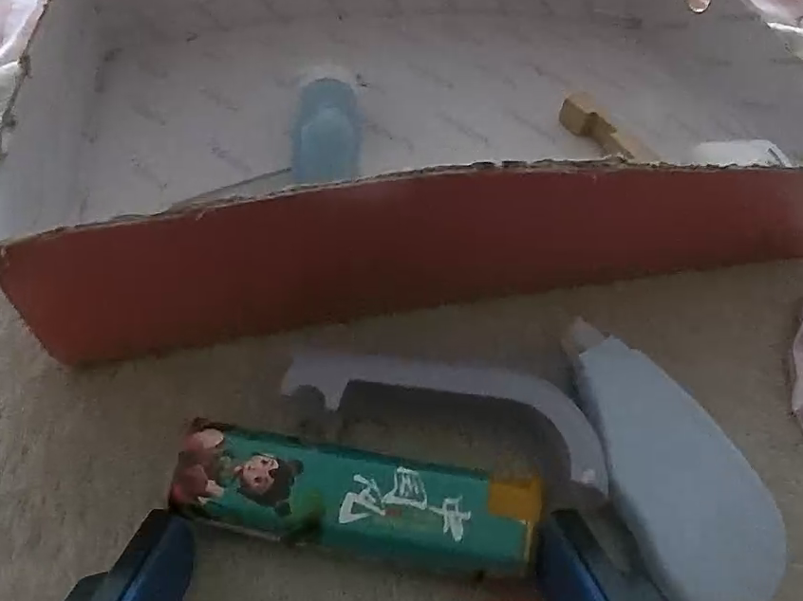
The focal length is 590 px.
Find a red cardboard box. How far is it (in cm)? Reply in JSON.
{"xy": [415, 259], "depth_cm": 13.0}
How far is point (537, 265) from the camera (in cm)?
14.4
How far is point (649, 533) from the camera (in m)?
0.11
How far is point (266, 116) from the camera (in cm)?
19.0
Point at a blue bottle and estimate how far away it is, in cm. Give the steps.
Location: (326, 131)
Edges: (291, 129), (363, 133)
Size in the image = √((363 − 291)² + (133 − 129)²) = 72 px
Real size ≈ 1.9 cm
Depth = focal length × real size ÷ size in the image = 590 × 1.9 ÷ 72 = 15.6 cm
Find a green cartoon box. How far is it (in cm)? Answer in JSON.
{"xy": [358, 500], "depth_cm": 11.4}
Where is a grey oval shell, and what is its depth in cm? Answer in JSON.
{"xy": [681, 486], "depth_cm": 11.8}
